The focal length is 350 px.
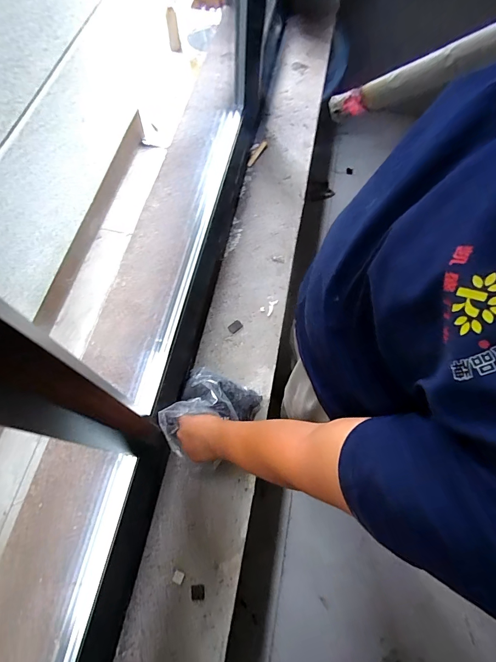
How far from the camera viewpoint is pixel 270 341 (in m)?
0.845

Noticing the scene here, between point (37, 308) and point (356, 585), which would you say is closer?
point (356, 585)

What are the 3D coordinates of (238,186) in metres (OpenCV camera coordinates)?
(-0.029, -0.415, 1.001)

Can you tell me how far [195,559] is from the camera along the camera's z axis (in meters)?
0.660

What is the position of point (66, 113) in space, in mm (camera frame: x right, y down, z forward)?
(-739, -882, 1380)

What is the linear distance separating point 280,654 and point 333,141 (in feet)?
7.307

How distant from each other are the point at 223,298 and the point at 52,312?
1110 mm

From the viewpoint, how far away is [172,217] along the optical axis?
3.204 feet

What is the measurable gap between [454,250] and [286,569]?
4.316ft

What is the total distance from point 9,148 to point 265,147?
2.886 ft

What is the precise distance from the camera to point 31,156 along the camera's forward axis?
1.265 m

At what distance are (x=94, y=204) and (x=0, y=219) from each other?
63.5cm

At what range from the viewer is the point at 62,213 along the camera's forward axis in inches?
59.95

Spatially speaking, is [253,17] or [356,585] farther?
[356,585]

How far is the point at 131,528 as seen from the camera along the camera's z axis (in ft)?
2.150

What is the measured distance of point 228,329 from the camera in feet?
2.788

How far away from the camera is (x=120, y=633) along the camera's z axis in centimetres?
61.5

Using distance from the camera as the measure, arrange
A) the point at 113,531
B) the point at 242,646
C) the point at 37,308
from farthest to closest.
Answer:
the point at 37,308
the point at 242,646
the point at 113,531

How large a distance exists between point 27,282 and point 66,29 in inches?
38.10

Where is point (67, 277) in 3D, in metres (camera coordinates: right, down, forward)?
(-0.882, -0.261, 1.667)

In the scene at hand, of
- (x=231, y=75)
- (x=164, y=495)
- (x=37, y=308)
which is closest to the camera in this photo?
(x=164, y=495)

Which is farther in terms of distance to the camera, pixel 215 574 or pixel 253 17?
pixel 253 17

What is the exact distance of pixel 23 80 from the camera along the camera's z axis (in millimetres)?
1157
